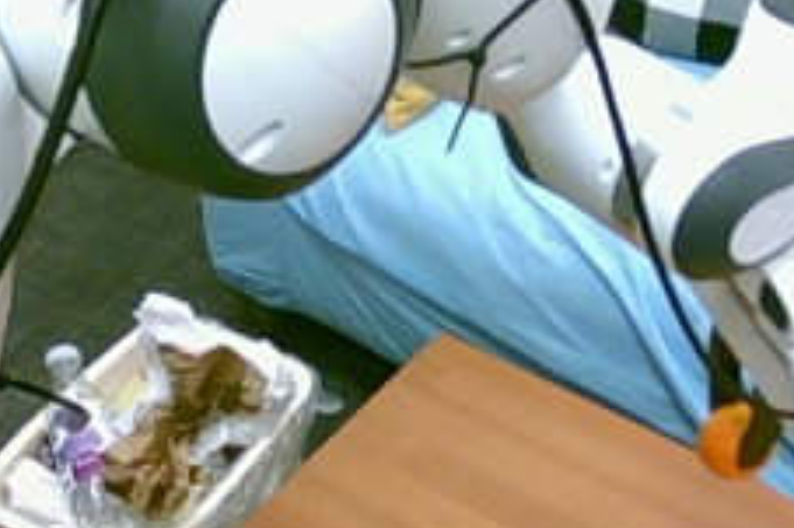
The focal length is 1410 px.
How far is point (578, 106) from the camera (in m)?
0.601
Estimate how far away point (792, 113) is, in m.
0.766
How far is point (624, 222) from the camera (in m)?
0.799
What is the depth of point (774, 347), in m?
0.909
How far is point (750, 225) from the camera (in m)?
0.759
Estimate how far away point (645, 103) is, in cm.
78.6
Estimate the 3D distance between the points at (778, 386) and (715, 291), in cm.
9.5
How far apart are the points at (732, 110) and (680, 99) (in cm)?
3.3
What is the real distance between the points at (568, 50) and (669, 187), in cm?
21.4
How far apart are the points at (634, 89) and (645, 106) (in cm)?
1.6
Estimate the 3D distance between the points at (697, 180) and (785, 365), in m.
0.192
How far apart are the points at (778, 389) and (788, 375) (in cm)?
2.1
